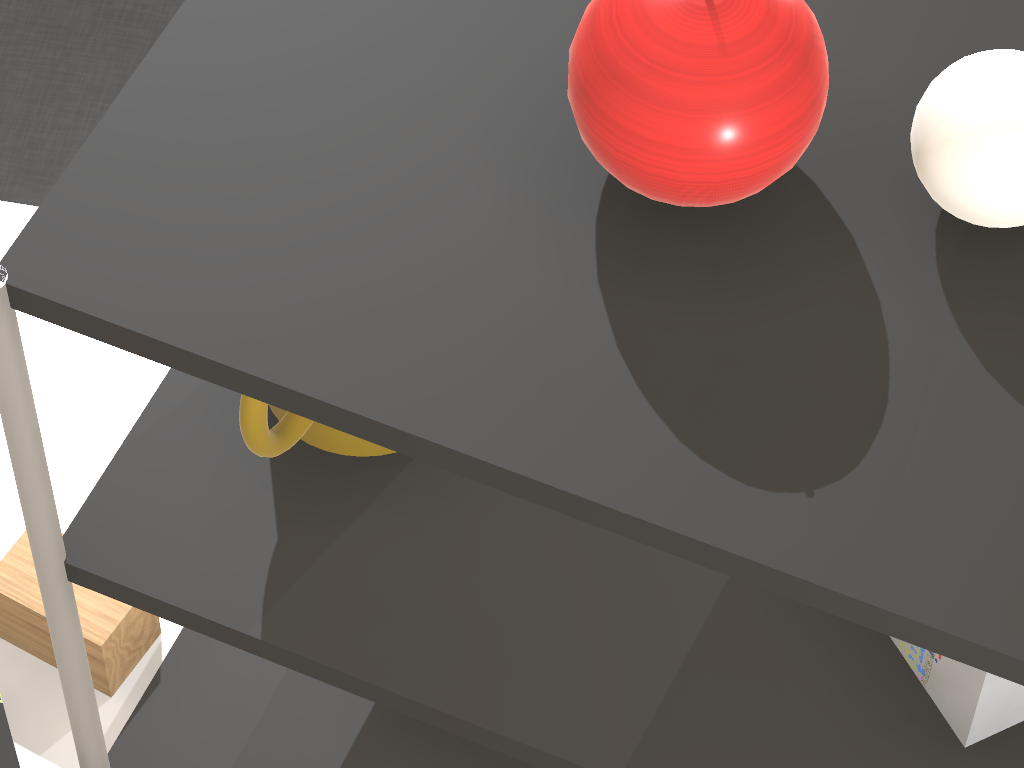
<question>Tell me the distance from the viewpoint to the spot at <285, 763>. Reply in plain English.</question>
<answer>116.5 cm or so.</answer>
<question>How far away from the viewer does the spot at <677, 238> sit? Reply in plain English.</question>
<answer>The camera is 91.3 cm from the spot at <677, 238>.</answer>
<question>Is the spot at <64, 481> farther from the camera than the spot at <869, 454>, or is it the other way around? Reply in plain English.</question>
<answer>The spot at <64, 481>, I'd say.</answer>
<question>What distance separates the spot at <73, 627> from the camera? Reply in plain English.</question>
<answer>It's roughly 106.2 cm from the lens.</answer>
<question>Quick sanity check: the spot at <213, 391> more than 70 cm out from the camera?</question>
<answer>Yes</answer>
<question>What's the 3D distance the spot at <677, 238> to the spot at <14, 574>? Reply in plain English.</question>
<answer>Somewhere around 39.7 cm.</answer>
